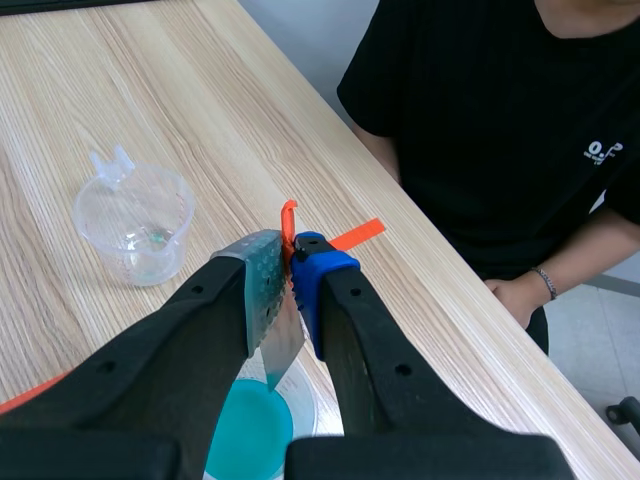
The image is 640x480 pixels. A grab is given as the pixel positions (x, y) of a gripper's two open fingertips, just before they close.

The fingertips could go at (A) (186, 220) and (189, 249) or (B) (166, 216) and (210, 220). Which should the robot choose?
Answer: B

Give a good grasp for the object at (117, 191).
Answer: [[55, 242], [140, 243]]

